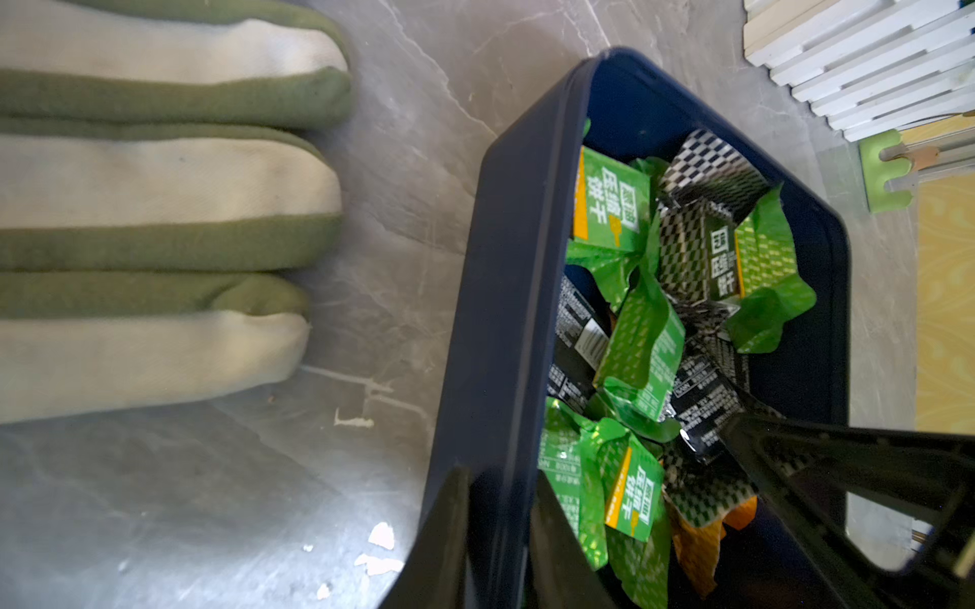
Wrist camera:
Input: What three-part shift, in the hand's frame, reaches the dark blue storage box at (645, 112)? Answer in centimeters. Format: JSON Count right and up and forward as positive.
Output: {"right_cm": 5.7, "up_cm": 8.8, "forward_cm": 7.7}
